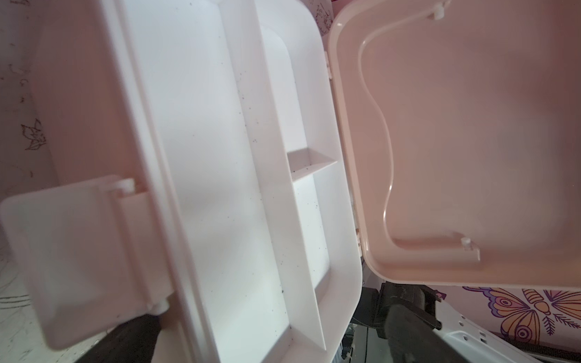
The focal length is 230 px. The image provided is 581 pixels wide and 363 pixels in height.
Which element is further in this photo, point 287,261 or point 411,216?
point 411,216

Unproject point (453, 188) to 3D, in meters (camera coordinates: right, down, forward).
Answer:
(0.139, 0.006, 0.212)

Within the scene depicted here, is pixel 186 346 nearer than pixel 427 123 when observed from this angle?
Yes

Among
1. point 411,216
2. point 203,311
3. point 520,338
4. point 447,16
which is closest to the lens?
point 203,311

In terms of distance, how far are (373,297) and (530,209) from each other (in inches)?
11.58

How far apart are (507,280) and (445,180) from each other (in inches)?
3.27

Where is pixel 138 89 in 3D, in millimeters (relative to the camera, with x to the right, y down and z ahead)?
(-48, -27, 71)

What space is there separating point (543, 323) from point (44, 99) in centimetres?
90.0

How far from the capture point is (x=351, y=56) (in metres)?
0.21

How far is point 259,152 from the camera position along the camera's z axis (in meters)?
0.15

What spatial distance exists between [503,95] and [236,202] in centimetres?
21.1

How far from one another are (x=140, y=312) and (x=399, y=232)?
222 mm

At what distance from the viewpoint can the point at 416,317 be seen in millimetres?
84

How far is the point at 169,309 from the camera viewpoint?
8.0 cm

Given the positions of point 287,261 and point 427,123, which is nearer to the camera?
point 287,261

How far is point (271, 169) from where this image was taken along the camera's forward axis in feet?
0.50

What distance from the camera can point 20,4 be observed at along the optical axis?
0.13 meters

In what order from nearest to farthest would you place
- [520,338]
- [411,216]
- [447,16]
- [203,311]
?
[203,311]
[447,16]
[411,216]
[520,338]

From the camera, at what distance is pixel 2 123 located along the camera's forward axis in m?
0.12

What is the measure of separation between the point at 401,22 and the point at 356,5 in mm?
38

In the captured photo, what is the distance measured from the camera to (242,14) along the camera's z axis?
13.3 cm

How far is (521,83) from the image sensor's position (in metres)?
0.18

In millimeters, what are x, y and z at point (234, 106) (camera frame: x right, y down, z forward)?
(-36, -44, 145)
